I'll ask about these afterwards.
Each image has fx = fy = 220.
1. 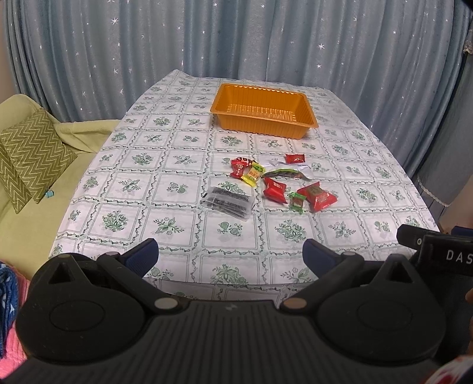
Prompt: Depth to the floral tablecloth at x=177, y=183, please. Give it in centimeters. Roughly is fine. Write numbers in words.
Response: Forty-two centimetres.

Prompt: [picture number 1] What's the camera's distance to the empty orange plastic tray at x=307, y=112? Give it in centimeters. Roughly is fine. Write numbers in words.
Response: Fifty-seven centimetres.

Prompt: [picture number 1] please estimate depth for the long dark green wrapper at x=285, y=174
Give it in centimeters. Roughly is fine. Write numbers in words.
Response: Forty-six centimetres.

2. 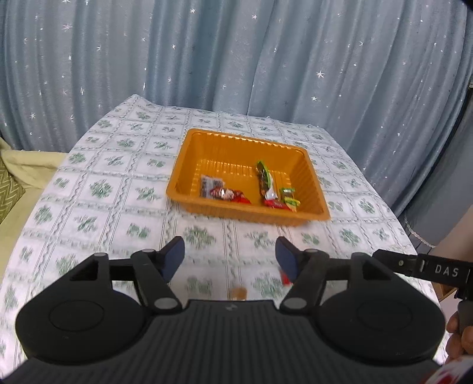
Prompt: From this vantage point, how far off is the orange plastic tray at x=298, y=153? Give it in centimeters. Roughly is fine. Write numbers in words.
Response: Forty-nine centimetres.

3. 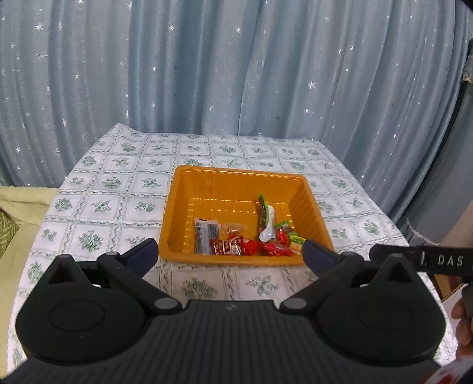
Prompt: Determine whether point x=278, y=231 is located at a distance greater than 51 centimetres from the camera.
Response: No.

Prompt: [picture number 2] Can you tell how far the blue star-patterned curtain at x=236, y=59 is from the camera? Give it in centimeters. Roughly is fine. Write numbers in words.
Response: Sixty-five centimetres.

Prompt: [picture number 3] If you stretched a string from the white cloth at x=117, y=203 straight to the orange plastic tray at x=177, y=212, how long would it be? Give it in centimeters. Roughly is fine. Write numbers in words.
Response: Fifteen centimetres.

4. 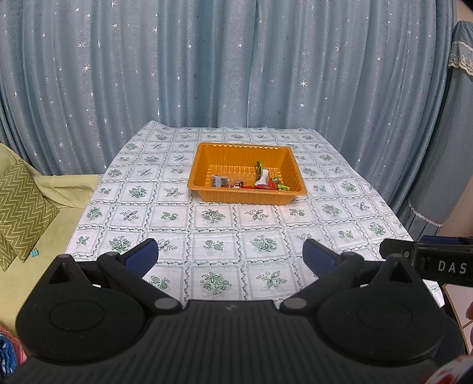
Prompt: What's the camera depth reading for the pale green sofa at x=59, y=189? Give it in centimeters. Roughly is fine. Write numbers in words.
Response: Ninety centimetres.

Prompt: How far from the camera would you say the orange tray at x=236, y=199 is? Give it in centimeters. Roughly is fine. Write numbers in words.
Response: Fifty-two centimetres.

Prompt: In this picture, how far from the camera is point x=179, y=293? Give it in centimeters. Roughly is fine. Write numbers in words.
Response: Thirty-four centimetres.

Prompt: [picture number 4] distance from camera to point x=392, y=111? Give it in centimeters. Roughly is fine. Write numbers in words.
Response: One hundred two centimetres.

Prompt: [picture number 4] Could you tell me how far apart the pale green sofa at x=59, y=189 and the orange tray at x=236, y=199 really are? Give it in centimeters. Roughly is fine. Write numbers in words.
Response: Ninety-nine centimetres.

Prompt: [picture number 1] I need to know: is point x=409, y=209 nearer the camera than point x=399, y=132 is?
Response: Yes.

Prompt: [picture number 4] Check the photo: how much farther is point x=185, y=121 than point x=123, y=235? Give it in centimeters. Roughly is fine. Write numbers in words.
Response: Fifty-four centimetres.

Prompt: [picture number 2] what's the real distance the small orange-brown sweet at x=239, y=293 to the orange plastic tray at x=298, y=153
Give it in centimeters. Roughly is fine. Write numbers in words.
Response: Thirty-four centimetres.

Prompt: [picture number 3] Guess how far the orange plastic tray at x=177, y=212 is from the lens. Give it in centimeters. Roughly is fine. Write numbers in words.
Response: Thirty-seven centimetres.

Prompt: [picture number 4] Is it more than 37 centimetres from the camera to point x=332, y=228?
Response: Yes.

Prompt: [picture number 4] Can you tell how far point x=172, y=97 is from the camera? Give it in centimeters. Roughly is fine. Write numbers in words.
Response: Eighty-eight centimetres.

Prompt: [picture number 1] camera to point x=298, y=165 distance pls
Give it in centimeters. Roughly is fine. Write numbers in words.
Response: Forty-six centimetres.

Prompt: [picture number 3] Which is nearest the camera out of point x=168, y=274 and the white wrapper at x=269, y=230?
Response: Point x=168, y=274.

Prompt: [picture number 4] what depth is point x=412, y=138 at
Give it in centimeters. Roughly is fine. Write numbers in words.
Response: One hundred three centimetres.

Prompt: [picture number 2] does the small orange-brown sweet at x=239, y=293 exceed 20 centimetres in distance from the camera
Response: Yes.

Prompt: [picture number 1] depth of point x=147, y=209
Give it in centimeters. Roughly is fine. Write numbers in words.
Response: Thirty-seven centimetres.

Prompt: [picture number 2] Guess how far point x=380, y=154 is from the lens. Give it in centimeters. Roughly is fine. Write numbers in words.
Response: One hundred six centimetres.

